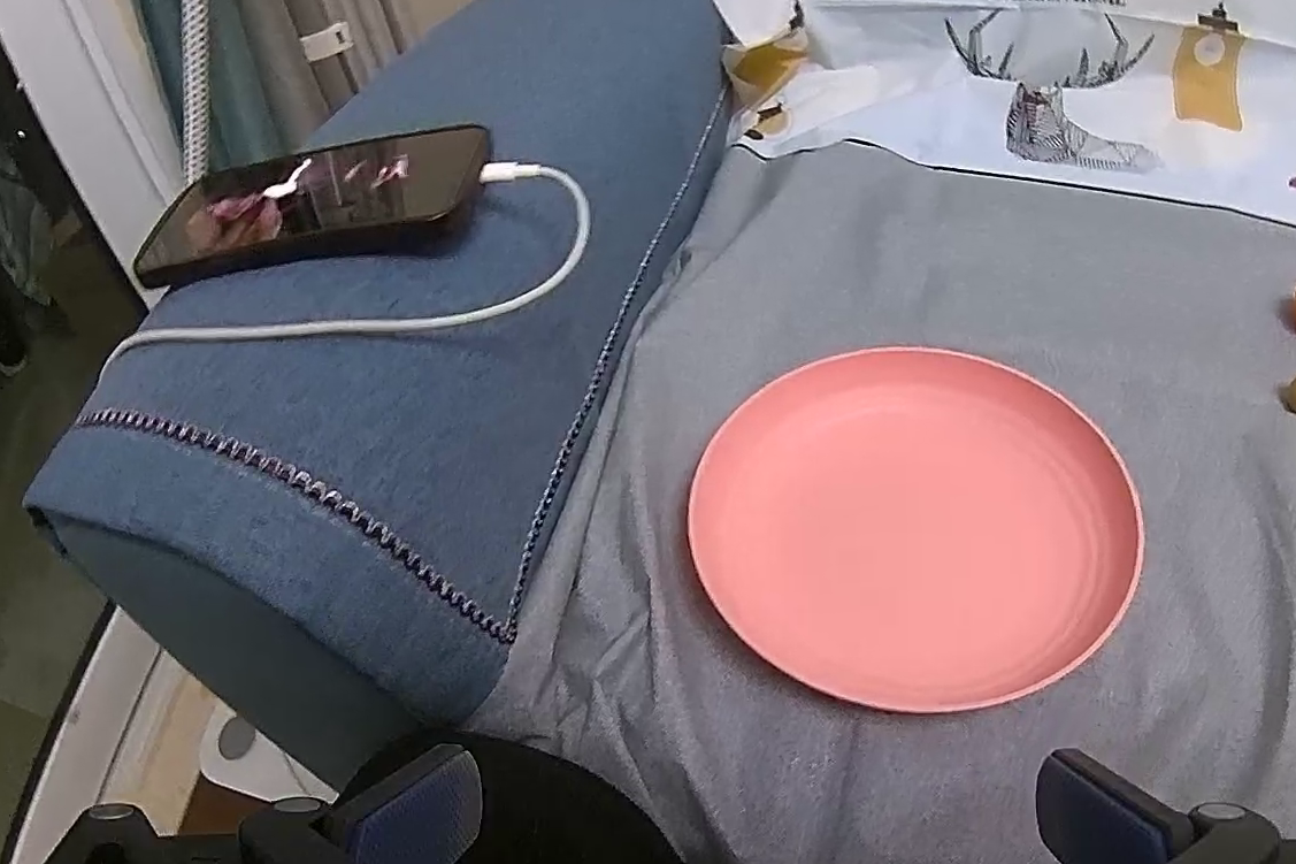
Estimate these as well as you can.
Question: Reply with right or left: which side of the empty pink plate at 915,525 is the phone on in the image?
Answer: Left.

Question: Which direction in the image, down or up, should the phone be moved toward the empty pink plate at 915,525?
Answer: Down.

Question: Would the empty pink plate at 915,525 be too wide for fingers opened to 30cm? True or false?
Answer: False.

